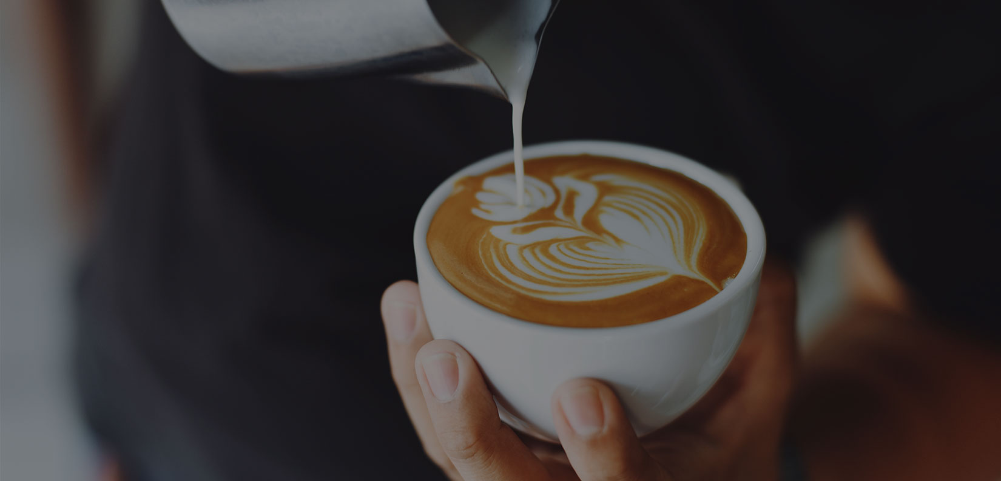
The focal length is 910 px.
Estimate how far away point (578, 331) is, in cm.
23.9
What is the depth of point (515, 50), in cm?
28.4
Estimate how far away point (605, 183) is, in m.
0.316
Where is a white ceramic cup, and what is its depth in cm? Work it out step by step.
Location: (597, 354)
Edge pixels: (431, 327), (753, 309)
Size in pixels = √((753 - 431)² + (327 - 309)²) = 323 px
Physical size ≈ 8.9 cm
Depth = focal length × physical size / size in pixels = 910 × 8.9 / 323 = 25.1 cm
